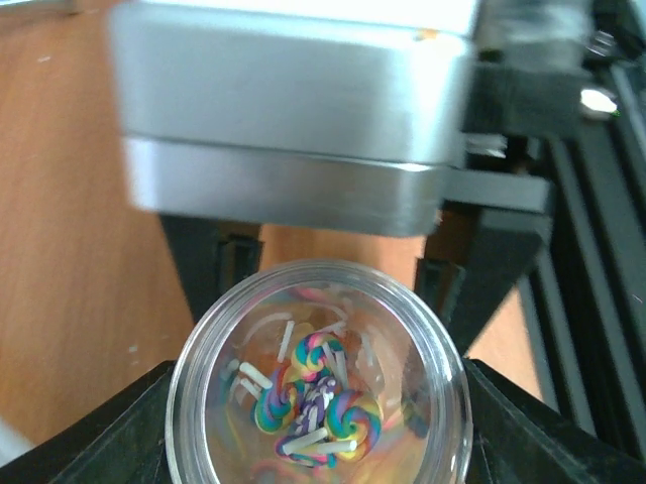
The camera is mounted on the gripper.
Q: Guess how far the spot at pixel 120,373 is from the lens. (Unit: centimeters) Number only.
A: 19.9
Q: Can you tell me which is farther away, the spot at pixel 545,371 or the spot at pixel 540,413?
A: spot at pixel 545,371
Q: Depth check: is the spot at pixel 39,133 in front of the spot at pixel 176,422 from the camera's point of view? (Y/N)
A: N
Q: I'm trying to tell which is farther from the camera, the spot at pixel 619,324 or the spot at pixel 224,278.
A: spot at pixel 619,324
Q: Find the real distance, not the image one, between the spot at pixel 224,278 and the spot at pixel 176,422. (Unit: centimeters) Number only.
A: 4.5
